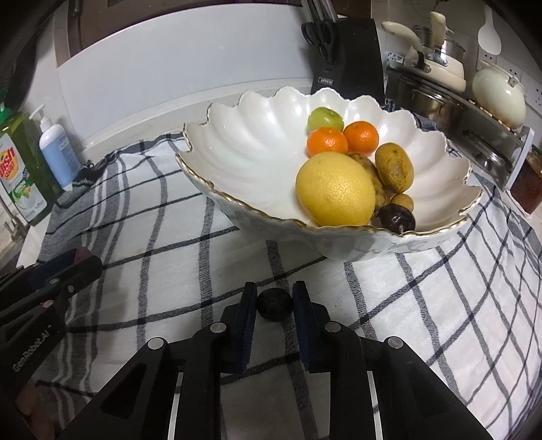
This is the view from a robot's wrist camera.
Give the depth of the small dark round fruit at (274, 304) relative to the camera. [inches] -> About 4.6 inches
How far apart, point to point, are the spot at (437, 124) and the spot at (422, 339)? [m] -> About 0.475 metres
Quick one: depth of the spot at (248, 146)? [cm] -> About 23.5 centimetres
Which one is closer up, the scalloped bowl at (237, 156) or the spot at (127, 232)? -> The spot at (127, 232)
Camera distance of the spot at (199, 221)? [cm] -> About 18.2 centimetres
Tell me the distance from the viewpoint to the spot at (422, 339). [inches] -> About 4.2 inches
